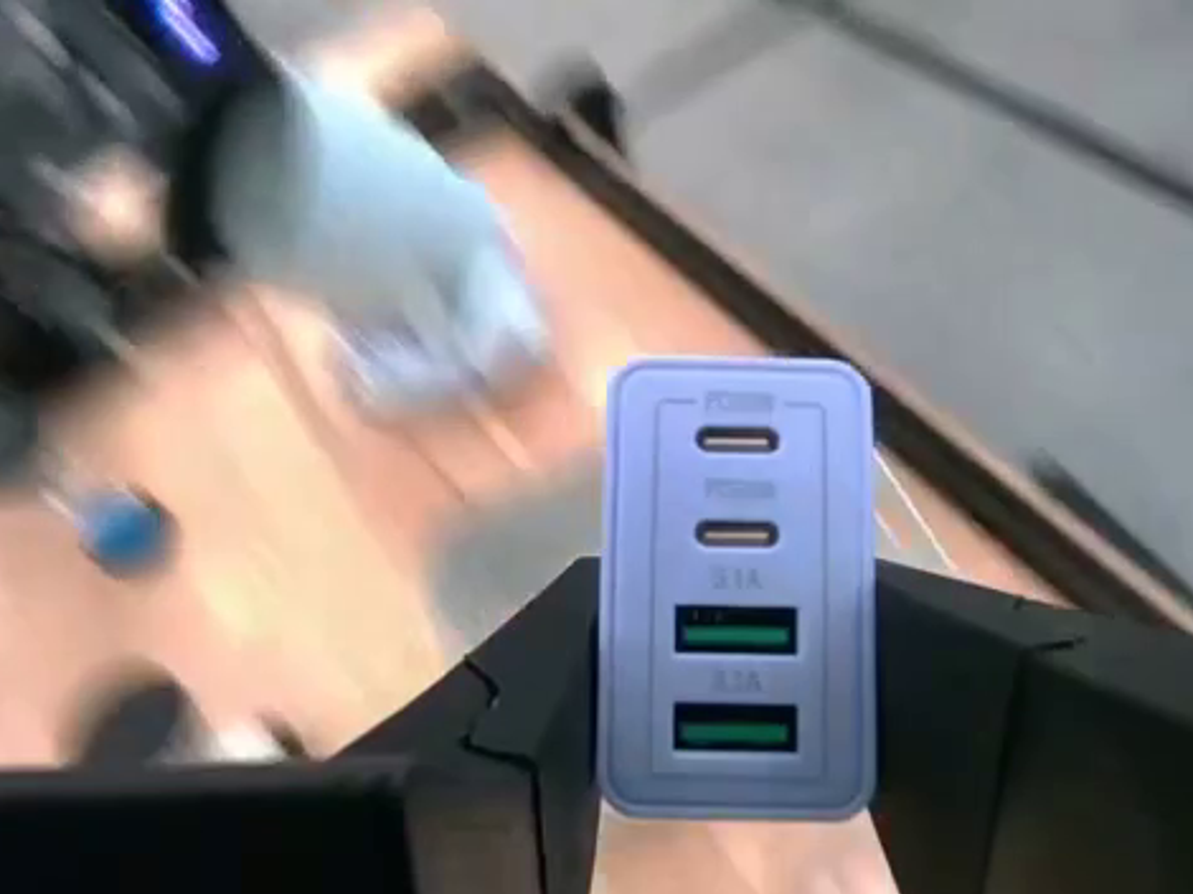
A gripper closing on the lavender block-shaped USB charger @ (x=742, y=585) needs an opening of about 2.9 centimeters.
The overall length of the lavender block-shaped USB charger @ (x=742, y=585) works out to 4.5 centimeters.
